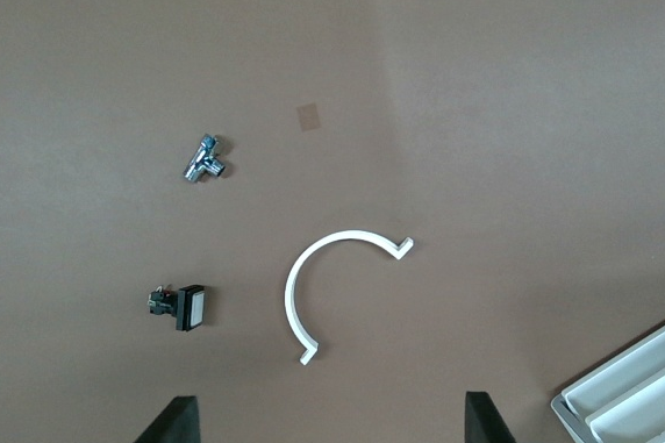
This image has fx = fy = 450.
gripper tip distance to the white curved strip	38.1 cm.
